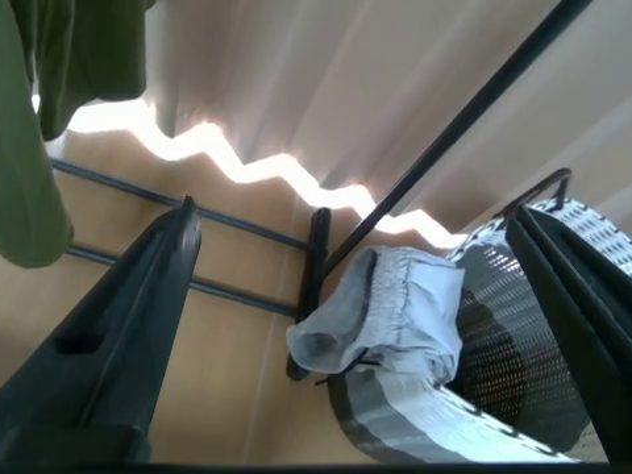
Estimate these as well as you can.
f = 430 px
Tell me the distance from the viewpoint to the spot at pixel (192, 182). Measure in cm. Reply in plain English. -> The spot at pixel (192, 182) is at a depth of 94 centimetres.
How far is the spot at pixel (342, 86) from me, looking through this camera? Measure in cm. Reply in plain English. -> The spot at pixel (342, 86) is at a depth of 78 centimetres.
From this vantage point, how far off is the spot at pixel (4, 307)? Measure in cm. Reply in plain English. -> The spot at pixel (4, 307) is at a depth of 71 centimetres.
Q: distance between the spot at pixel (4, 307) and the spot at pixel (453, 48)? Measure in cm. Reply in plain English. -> In the real scene, the spot at pixel (4, 307) and the spot at pixel (453, 48) are separated by 84 centimetres, point to point.
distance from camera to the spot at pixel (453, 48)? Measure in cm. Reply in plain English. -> The spot at pixel (453, 48) sits 68 centimetres from the camera.
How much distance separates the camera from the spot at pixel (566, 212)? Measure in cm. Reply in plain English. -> The camera is separated from the spot at pixel (566, 212) by 65 centimetres.
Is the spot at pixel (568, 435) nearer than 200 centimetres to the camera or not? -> Yep.
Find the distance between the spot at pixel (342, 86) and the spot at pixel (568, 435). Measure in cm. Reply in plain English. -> Taking depth into account, the spot at pixel (342, 86) and the spot at pixel (568, 435) are 68 centimetres apart.
